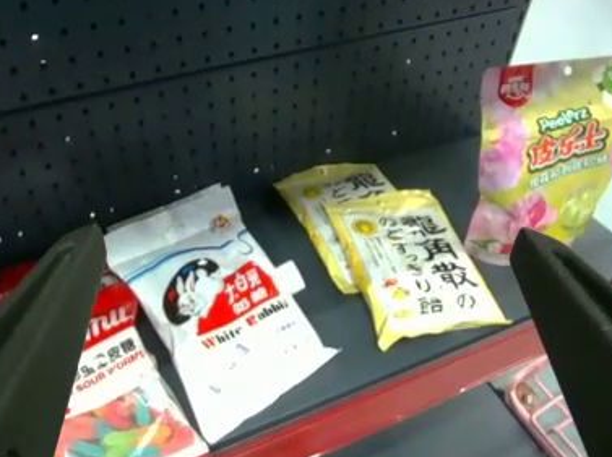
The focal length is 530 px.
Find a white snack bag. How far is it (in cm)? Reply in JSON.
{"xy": [237, 334], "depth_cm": 46.9}
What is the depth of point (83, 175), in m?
0.546
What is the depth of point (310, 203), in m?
0.607
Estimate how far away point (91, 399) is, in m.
0.429
